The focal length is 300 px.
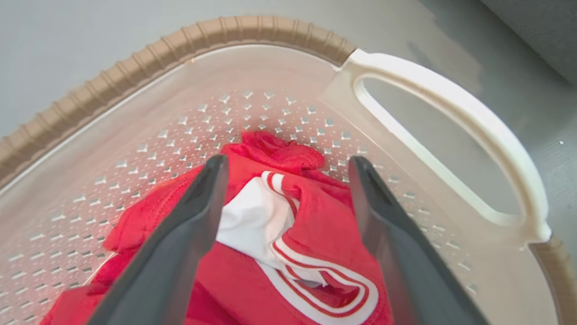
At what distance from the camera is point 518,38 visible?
0.34 meters

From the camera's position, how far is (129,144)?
14.1 cm

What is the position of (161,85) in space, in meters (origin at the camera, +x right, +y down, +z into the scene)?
(-0.055, -0.034, 0.129)

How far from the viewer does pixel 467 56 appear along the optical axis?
32.1 cm

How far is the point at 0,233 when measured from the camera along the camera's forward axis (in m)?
0.12

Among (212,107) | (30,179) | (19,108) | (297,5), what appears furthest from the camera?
(297,5)

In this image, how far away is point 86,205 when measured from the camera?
14.7 centimetres

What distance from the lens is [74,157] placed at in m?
0.12

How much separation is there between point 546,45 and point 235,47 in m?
0.31

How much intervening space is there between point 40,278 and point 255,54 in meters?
0.16

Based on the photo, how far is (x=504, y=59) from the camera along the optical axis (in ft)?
1.08

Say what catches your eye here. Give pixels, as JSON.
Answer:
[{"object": "clothing", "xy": [317, 232]}]

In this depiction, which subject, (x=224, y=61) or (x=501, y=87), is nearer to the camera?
(x=224, y=61)

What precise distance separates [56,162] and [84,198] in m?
0.03

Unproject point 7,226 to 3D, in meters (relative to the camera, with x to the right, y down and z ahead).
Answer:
(-0.114, 0.026, 0.116)

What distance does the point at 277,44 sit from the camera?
0.14m

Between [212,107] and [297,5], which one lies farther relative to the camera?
[297,5]

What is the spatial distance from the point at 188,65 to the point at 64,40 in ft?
0.62
